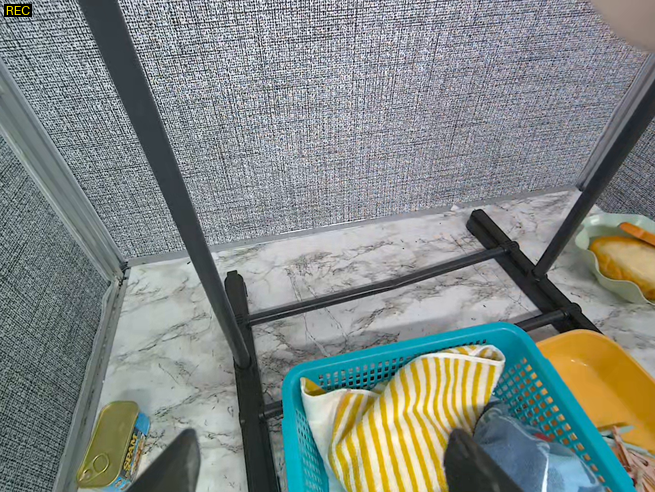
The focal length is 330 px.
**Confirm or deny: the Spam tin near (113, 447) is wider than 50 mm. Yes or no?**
yes

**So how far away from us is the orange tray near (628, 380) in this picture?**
around 469 mm

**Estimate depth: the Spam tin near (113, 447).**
around 415 mm

